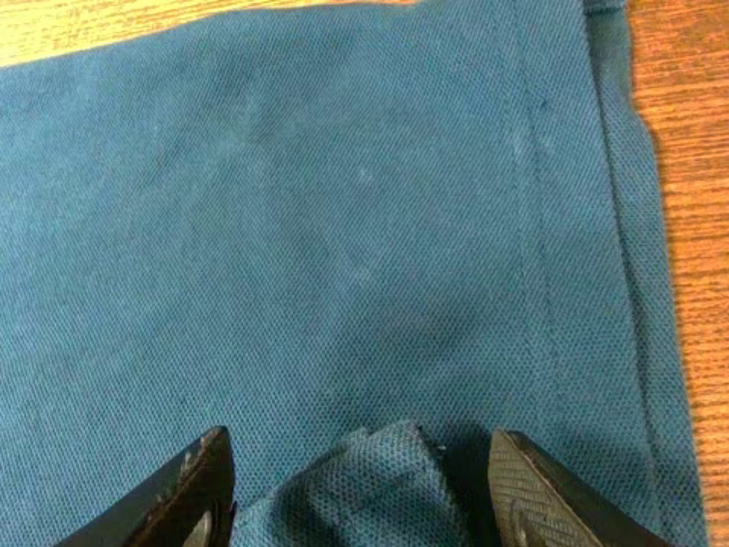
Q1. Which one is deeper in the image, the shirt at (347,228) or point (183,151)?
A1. Looks like point (183,151).

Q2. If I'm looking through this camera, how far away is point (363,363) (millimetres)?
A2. 123 millimetres from the camera.

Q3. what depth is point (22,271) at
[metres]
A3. About 0.15 metres from the camera.

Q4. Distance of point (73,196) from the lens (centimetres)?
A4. The camera is 16 centimetres from point (73,196).

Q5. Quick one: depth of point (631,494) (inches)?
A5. 4 inches from the camera.

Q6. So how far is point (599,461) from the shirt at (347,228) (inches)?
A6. Approximately 3 inches.

